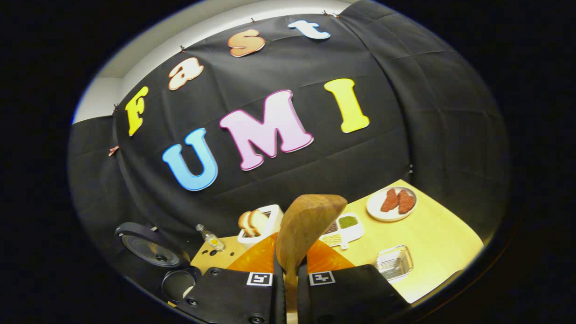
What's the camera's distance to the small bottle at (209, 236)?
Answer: 561 millimetres
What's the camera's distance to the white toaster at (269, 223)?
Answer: 476 millimetres
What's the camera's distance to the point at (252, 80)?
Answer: 648 millimetres
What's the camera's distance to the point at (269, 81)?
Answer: 654 millimetres
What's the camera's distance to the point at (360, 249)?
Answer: 361 millimetres
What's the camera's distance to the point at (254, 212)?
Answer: 488 millimetres
